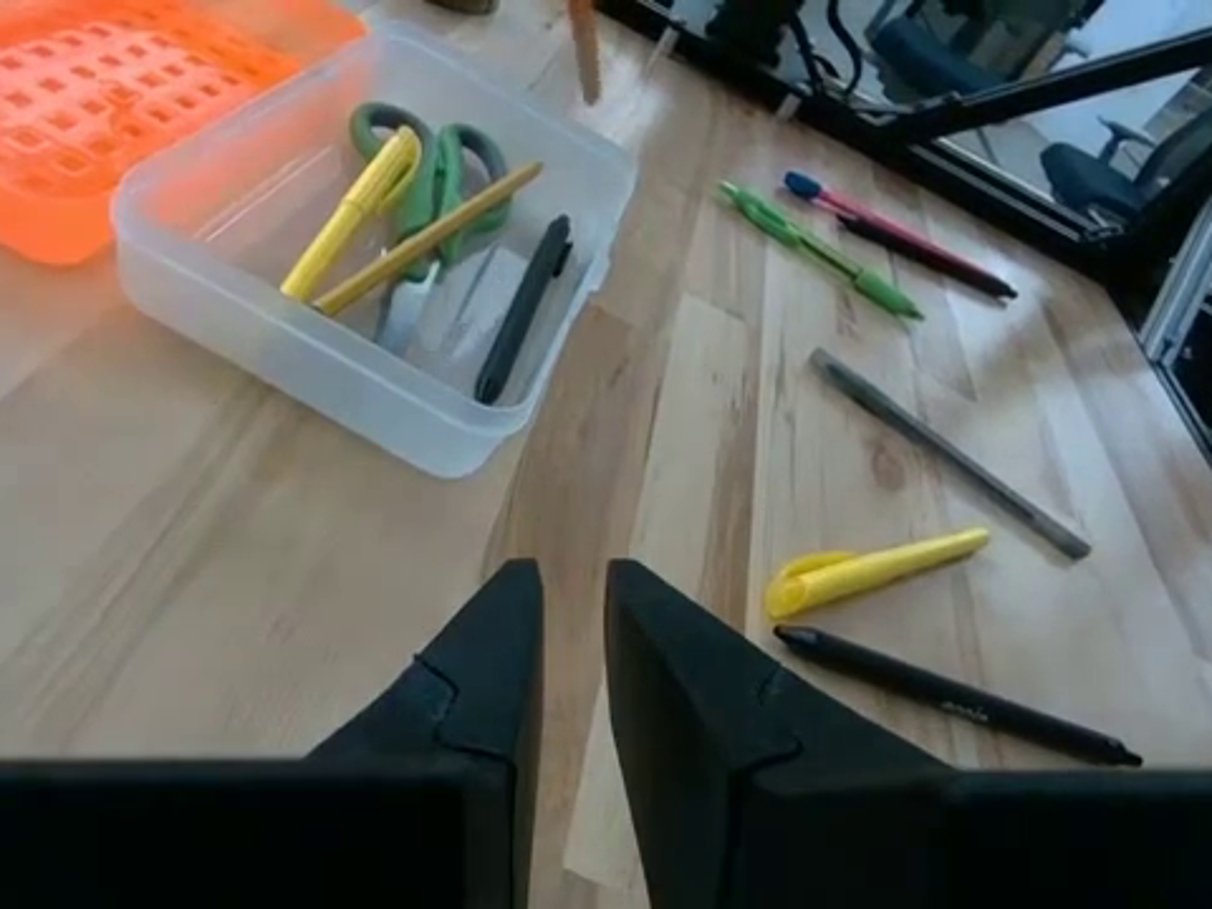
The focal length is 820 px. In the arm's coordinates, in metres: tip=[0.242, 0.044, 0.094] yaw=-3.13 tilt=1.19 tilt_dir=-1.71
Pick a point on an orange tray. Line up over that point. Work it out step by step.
Orange tray: at (26, 114)
Spot straight below the gripper: (392, 874)
Gap right in the image ≈ -0.163 m
Gap up in the image ≈ 0.224 m
Image right, in the arm's axes = (cos(yaw), sin(yaw)) = (cos(-3.13), sin(-3.13)) = (-1.000, -0.012)
Image up, in the arm's axes = (-sin(yaw), cos(yaw)) = (0.012, -1.000)
Move = gap right · image right + gap up · image up = -0.163 · (-1.000, -0.012) + 0.224 · (0.012, -1.000) = (0.166, -0.222) m
New position = tip + move = (0.242, 0.044) + (0.166, -0.222) = (0.408, -0.178) m
Length of the move = √(0.166² + (-0.222)²) = 0.277 m
Lined up already (within 0.02 m)? 0.277 ≥ 0.02, so no
